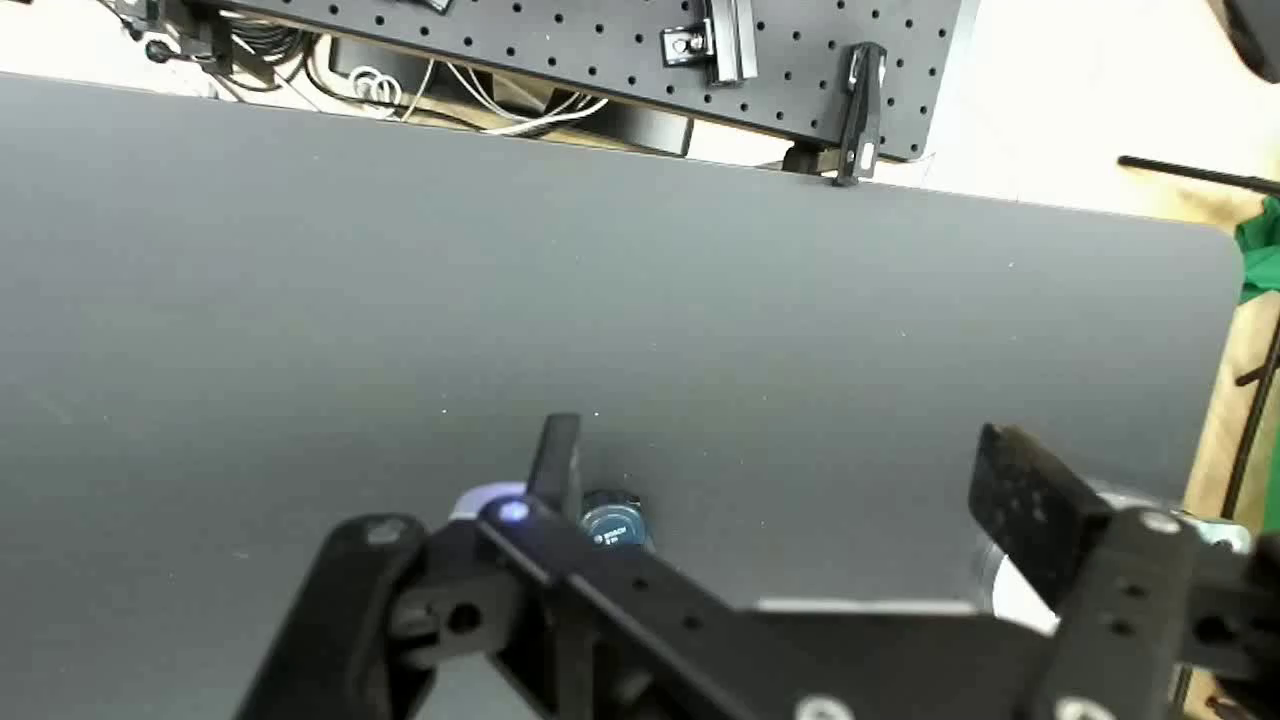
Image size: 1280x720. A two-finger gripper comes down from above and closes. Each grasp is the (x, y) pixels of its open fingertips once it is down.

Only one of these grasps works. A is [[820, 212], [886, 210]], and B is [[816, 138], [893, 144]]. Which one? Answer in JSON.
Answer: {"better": "B", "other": "misses"}

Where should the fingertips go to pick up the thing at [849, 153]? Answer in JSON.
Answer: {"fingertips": [[834, 111], [885, 117]]}

